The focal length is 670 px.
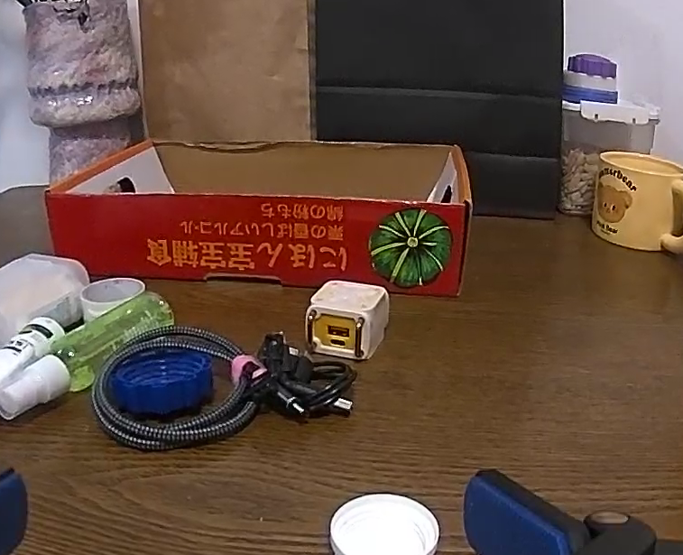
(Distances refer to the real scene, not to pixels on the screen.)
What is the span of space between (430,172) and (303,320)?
0.292m

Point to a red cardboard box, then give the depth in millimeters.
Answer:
(257, 242), 489 millimeters

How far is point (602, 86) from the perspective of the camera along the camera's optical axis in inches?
25.43

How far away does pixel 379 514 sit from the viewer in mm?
249

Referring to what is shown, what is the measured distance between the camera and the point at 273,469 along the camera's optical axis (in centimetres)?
29.9

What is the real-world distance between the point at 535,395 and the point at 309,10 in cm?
52.4

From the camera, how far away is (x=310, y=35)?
722mm

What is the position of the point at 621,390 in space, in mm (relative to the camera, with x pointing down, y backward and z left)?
(63, -368, -166)

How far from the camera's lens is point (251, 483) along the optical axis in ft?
0.948

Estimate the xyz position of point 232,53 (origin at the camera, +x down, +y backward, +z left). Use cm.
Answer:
(-25.1, -71.2, 11.6)

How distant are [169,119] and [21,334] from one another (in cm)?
45.5

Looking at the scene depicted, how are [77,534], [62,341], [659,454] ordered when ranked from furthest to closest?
1. [62,341]
2. [659,454]
3. [77,534]

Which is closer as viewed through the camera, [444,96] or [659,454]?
[659,454]

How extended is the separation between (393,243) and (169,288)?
17.1cm

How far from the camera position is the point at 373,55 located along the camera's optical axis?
0.656 meters

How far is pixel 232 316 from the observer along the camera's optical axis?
1.491 ft

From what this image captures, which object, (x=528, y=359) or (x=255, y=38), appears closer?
(x=528, y=359)

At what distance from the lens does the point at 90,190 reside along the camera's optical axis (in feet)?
1.846
